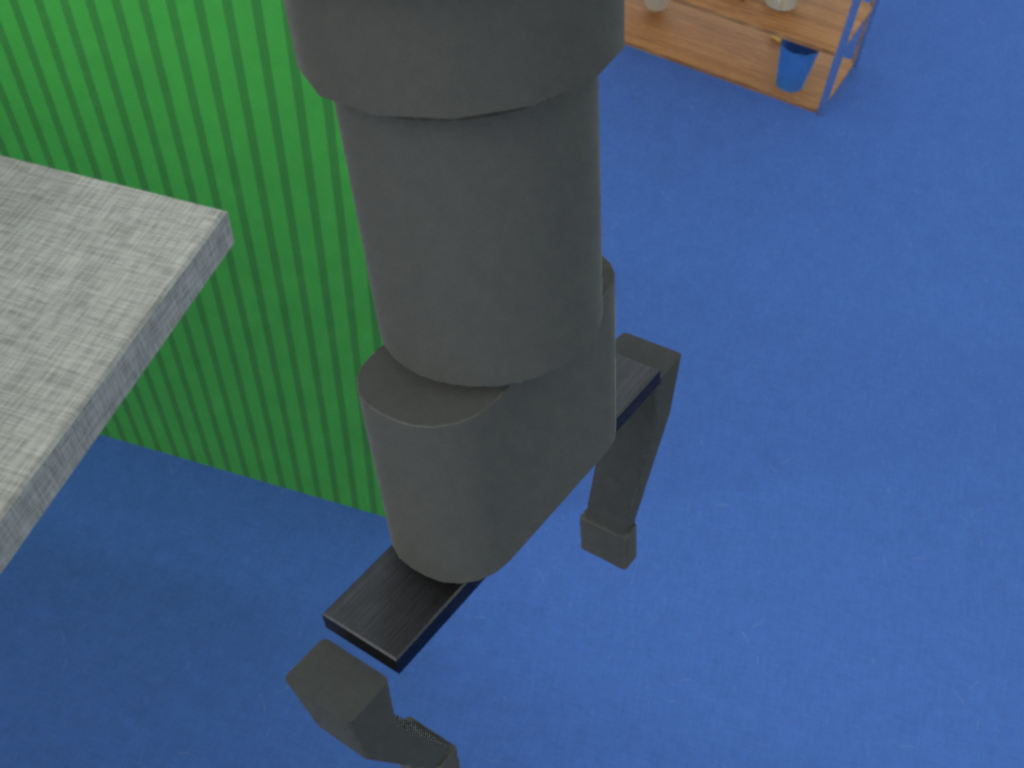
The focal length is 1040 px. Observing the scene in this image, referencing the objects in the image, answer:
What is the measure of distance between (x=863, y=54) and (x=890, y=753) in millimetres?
1617

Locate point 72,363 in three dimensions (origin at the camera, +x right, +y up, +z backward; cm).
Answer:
(-23.6, 1.1, -56.0)

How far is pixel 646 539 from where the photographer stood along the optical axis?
152.6cm

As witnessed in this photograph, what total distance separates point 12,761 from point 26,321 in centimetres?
93.6

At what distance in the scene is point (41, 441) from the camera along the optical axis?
0.53m

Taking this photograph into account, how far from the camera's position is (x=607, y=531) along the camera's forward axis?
0.34 metres

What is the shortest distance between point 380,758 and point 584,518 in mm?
117

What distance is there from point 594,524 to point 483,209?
0.17 meters

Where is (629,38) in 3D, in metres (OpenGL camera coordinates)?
(0.264, 0.776, -2.342)

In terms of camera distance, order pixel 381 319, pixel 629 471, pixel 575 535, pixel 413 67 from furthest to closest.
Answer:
pixel 575 535
pixel 629 471
pixel 381 319
pixel 413 67

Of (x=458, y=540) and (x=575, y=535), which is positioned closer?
(x=458, y=540)

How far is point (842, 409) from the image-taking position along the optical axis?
1.70m

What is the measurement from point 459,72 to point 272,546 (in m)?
1.40

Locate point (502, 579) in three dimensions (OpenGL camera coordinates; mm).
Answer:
(-13, -277, -1475)

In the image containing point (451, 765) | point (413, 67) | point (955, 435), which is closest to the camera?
point (413, 67)

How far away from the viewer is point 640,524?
154.2 cm

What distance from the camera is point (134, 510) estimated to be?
152.2 cm

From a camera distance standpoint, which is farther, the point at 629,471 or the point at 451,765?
the point at 629,471

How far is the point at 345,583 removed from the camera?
57.50 inches

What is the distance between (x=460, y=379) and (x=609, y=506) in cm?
13.3

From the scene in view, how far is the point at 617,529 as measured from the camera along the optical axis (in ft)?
1.10

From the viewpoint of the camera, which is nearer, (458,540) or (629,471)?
(458,540)

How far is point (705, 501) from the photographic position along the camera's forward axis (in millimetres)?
1572
